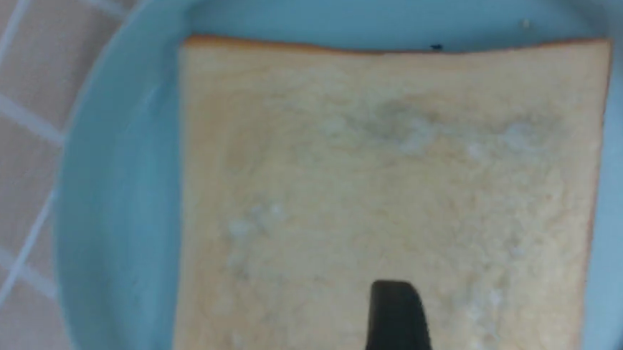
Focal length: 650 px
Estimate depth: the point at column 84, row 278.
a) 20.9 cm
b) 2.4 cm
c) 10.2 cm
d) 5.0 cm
a
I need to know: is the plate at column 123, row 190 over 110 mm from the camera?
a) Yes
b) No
a
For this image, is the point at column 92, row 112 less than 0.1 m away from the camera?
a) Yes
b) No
b
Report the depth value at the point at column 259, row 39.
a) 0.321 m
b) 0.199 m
b
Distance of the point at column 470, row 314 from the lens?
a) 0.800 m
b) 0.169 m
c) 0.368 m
b
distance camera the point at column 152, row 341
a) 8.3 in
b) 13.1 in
a
